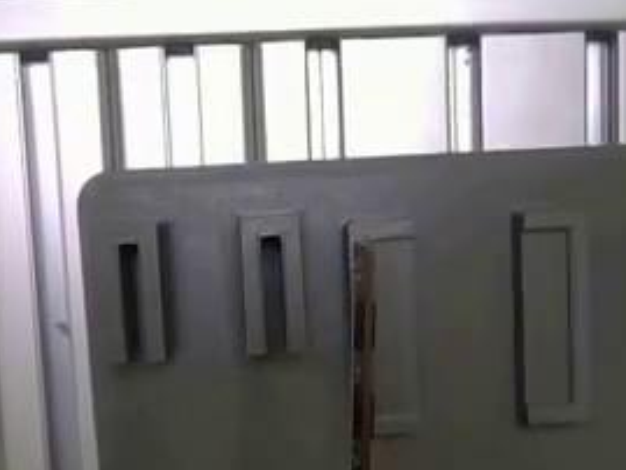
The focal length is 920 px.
How far is the point at [524, 210] from me, looking through this camera in inches? Answer in JSON.
Answer: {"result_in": 10.1}
How far is the point at [38, 312] from me, looking through this camera in inches? Answer in JSON.
Answer: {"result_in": 10.2}
How far is the point at [408, 336] from me, looking through this camera in inches? Answer in JSON.
Answer: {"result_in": 9.8}
How far is the point at [617, 112] from me, looking through this camera in inches? Answer in JSON.
Answer: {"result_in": 10.5}
